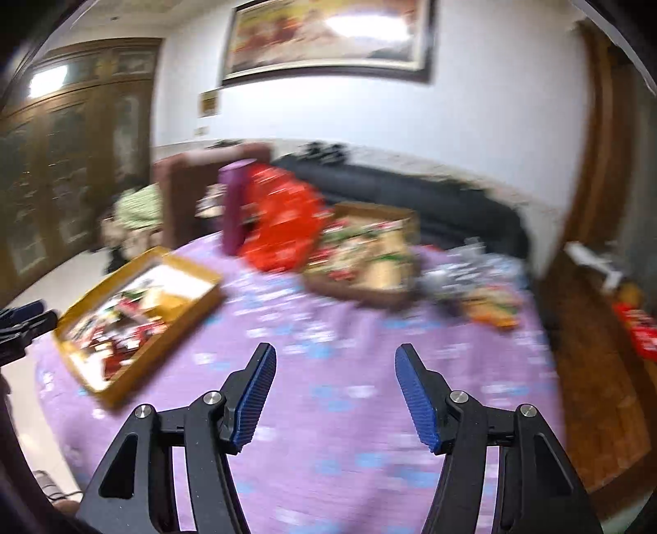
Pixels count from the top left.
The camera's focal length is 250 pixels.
(1) What's the depth to the spot at (423, 255)? (Unit: cm) Leave out the unit.
Solution: 65
(2) Let me check the distance from the spot at (423, 356) to the spot at (304, 307). (Unit: cm) Leave out the unit.
Solution: 22
(3) Find the depth of the spot at (265, 369). (Unit: cm) Leave out the unit.
Solution: 10
(4) Which has more distance from the camera: the spot at (302, 436) or the spot at (171, 171)?
Solution: spot at (171, 171)
